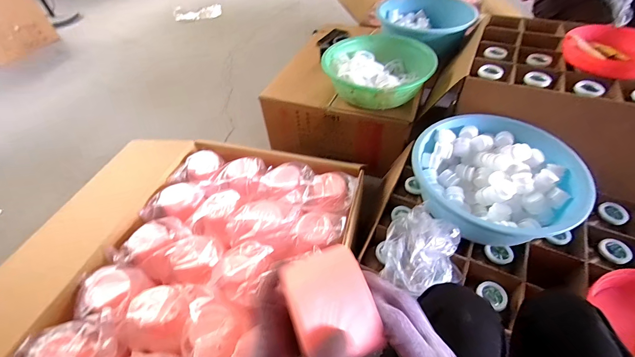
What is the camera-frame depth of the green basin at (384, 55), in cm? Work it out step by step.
Opposite edges: (320, 65), (437, 65)
True size across the view: about 40.4 cm
Apparent size = 437 - 320 = 117 px
Focal length: about 300 px
Depth = focal length * true size / apparent size = 300 * 40.4 / 117 = 103.6 cm
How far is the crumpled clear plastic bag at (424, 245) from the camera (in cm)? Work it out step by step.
Opposite edges: (417, 205), (417, 297)
True size across the view: about 20.7 cm
Apparent size = 297 - 205 = 92 px
Depth = focal length * true size / apparent size = 300 * 20.7 / 92 = 67.5 cm
